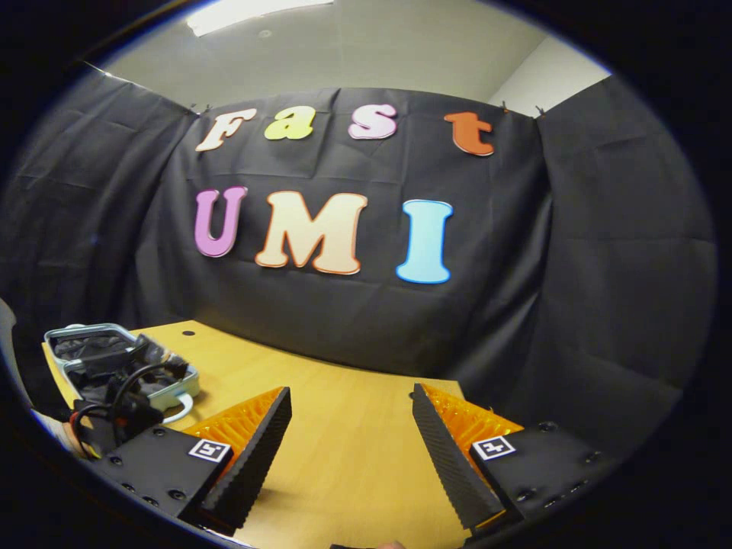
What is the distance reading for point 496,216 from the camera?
0.756m

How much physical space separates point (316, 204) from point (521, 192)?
77.0cm

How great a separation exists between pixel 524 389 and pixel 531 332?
243 millimetres

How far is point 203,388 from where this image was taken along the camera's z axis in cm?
44.7

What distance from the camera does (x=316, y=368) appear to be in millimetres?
732

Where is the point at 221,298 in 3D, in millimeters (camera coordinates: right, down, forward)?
(-570, 105, 839)

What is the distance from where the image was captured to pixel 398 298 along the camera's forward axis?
2.547ft

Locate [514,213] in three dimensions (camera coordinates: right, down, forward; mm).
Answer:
(541, -255, 745)

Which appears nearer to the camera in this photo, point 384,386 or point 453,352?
point 384,386

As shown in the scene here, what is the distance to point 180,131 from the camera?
834 mm

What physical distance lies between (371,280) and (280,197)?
47.8 cm

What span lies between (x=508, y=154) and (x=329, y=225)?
806 mm

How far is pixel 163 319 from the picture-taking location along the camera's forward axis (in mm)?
873

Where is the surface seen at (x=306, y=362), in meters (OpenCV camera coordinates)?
(-0.201, 0.339, 0.761)

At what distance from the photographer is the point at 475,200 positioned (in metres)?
0.768

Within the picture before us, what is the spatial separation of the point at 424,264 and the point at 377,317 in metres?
0.248

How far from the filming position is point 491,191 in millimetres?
763

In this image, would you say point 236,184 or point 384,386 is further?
point 236,184

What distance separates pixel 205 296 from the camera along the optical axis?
0.844 m

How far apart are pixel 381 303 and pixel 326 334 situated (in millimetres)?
222
